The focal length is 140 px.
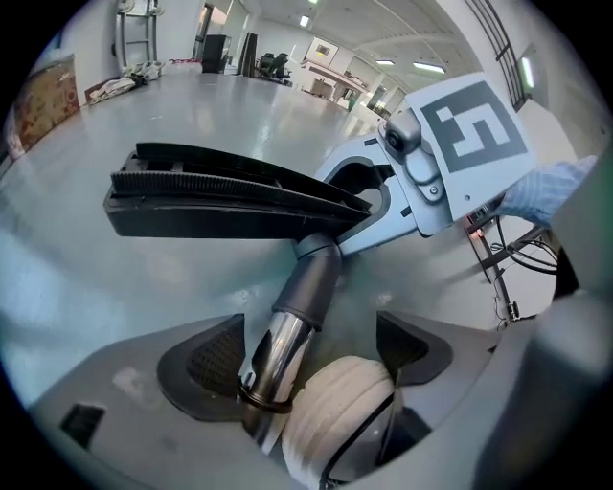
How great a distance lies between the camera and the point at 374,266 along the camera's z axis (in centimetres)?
24.8

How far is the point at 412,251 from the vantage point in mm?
319

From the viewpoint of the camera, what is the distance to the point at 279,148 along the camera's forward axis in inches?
11.64

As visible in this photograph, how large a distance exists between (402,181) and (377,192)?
28.0 centimetres

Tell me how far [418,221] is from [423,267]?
0.271m

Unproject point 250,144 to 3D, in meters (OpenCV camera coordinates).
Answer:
(-0.124, -0.214, 0.264)

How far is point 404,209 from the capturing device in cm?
13.6

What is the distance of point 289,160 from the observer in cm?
28.8

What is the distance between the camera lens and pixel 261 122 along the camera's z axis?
340mm

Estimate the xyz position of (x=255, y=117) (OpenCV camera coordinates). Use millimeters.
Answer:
(-165, -397, 350)

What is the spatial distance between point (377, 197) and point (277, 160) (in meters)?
0.276

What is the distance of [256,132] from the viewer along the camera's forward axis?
0.983ft

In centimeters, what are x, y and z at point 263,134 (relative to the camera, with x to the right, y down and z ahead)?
(-11.2, -28.0, 30.8)

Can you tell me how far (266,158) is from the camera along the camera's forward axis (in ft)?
0.853

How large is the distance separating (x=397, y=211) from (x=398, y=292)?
0.589ft

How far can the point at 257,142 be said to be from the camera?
278 mm
